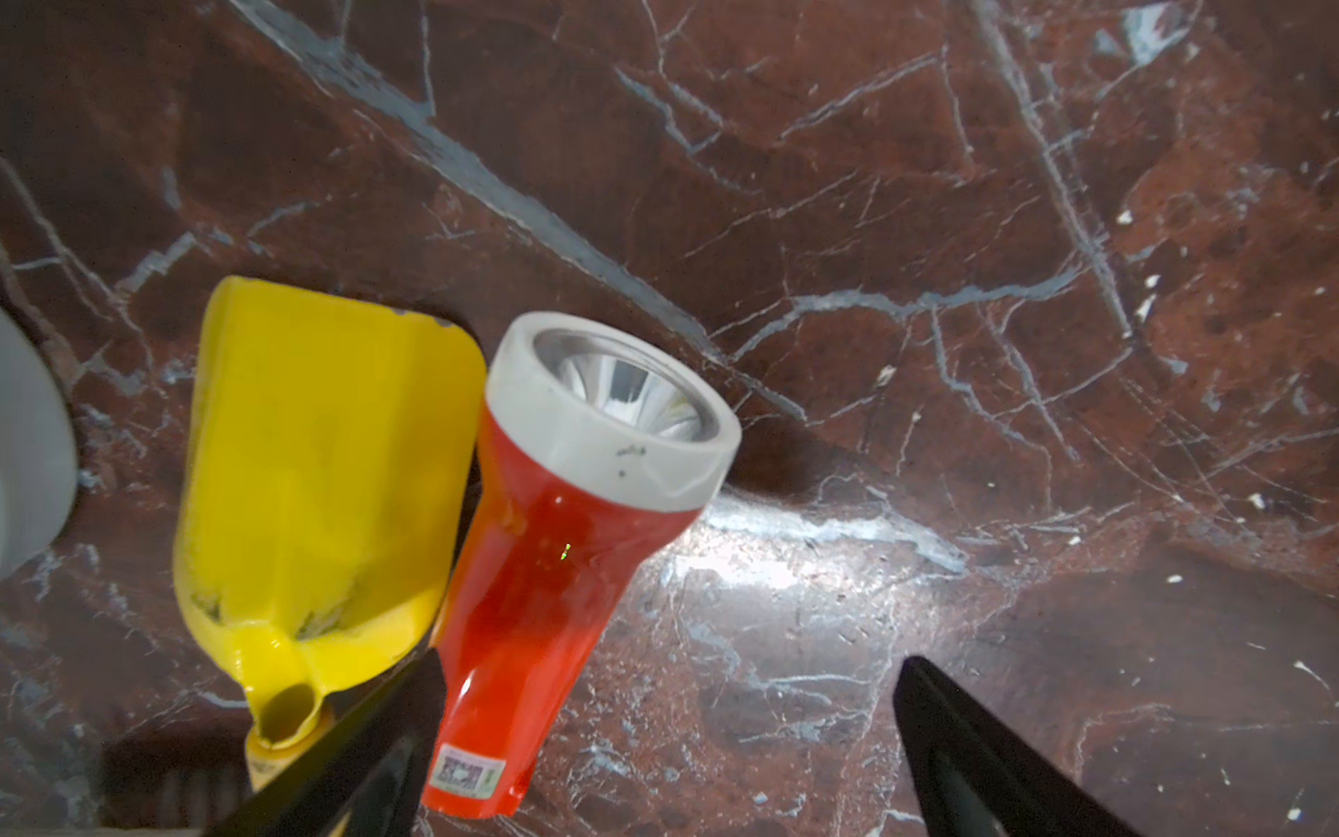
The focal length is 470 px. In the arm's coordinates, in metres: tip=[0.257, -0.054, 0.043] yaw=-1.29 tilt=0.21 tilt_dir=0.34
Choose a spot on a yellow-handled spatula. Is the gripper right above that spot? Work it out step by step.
Yellow-handled spatula: pixel (319, 449)
Spot straight below the gripper: (669, 575)
Error right in the image ≈ -0.077 m
Error up in the image ≈ 0.040 m
Image right, in the arm's axes = (cos(yaw), sin(yaw)) = (cos(-1.29), sin(-1.29)) = (0.277, -0.961)
Image up, in the arm's axes = (-sin(yaw), cos(yaw)) = (0.961, 0.277)
Move = error right × image right + error up × image up = -0.077 × (0.277, -0.961) + 0.040 × (0.961, 0.277) = (0.017, 0.085) m
Target = tip + move = (0.257, -0.054) + (0.017, 0.085) = (0.274, 0.031) m
Length of the move = √(0.017² + 0.085²) = 0.087 m
Lined up (within 0.02 m)? 0.087 ≥ 0.02, so no
